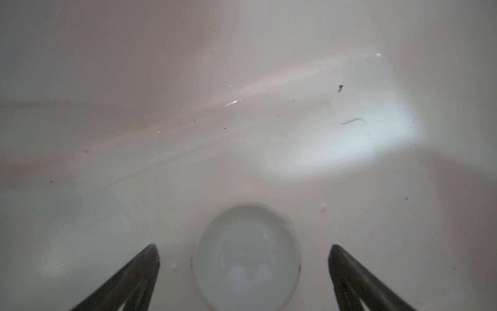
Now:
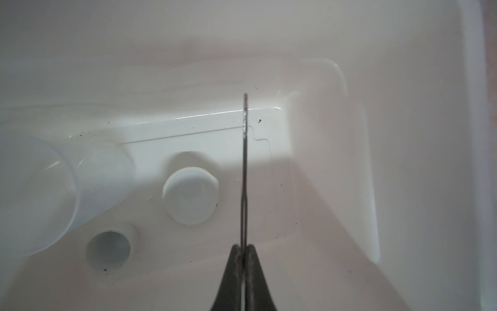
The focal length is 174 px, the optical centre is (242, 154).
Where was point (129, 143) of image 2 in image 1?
[125, 178]
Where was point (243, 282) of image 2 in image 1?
on the gripper
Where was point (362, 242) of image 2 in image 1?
out of view
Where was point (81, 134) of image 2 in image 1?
[53, 180]
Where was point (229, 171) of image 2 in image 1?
[304, 191]
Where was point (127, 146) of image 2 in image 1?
[124, 183]
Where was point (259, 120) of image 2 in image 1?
[340, 87]
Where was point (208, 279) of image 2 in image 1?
out of view
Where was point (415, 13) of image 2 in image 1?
out of view
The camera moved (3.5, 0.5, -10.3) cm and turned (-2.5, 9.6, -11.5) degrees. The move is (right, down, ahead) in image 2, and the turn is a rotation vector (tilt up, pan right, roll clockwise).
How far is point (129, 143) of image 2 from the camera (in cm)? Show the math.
Same point in image 1: (125, 178)
Lens distortion: small
Without the rotation = (125, 178) rotated by (2.5, -9.6, 11.5) degrees = (75, 143)
Disparity in x = 75 - 129 = -54 px
Pixels from centre = 75 - 242 = -167 px
Depth = (focal length * move right - pixels from centre * move ahead) / disparity = (174 * 3.5 - (-167) * (-10.3)) / (-54) = (609 - 1720.1) / (-54) = -1111.1 / (-54) = 20.6 cm
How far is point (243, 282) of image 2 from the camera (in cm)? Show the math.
Same point in image 1: it moves with the camera, so can't triangulate
Depth ≈ 7.1 cm
